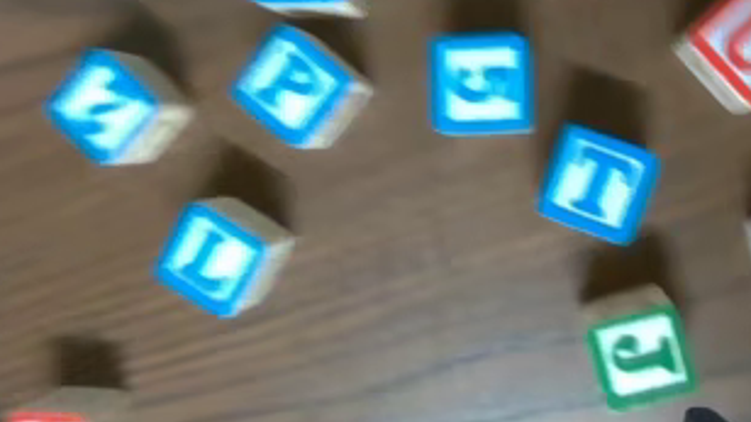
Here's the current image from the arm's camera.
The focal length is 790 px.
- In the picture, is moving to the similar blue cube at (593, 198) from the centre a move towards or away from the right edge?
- towards
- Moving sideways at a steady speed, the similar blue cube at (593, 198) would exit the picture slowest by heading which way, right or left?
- left
